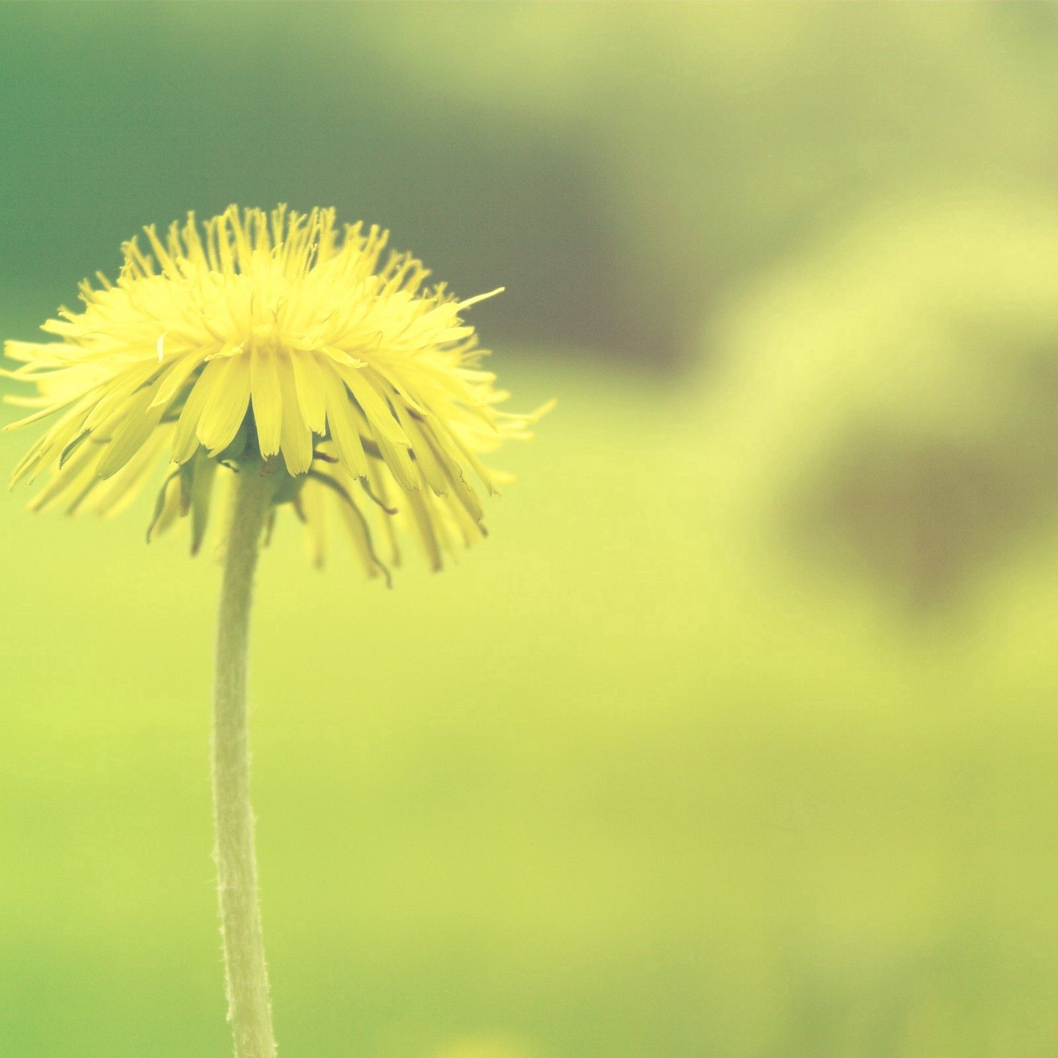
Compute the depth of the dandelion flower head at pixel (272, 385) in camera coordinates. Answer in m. approximately 0.097 metres
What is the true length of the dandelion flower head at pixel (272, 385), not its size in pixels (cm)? approximately 4.0 centimetres
